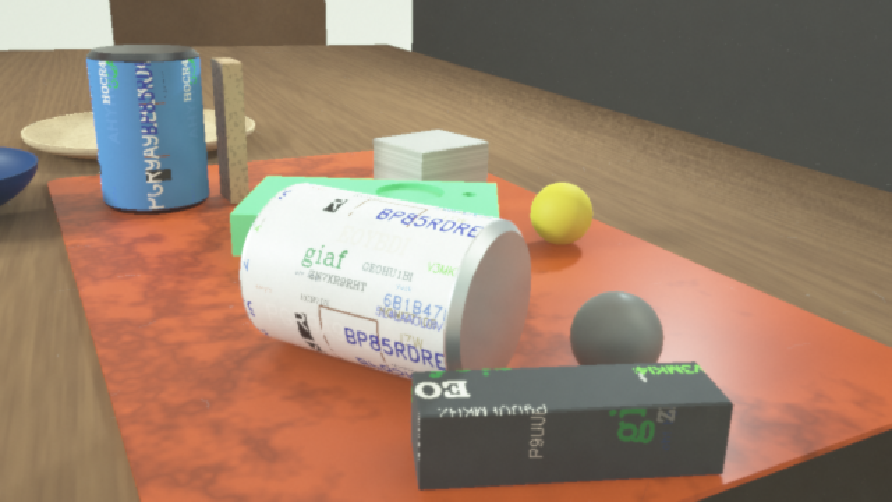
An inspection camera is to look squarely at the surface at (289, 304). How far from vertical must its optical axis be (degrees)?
about 86°

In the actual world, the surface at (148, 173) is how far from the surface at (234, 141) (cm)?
about 6.4 centimetres

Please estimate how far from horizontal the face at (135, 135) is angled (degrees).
about 90°

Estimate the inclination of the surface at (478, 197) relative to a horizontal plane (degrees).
about 2°

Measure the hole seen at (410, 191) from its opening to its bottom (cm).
about 0.4 centimetres

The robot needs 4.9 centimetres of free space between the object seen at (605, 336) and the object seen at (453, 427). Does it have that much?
no

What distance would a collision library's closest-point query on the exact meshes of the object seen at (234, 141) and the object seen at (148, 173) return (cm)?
about 0.9 centimetres

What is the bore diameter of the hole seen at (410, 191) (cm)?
about 4.6 centimetres

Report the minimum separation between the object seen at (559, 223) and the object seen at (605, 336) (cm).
about 14.5 centimetres

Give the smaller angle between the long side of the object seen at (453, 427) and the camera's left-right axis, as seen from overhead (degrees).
about 7°

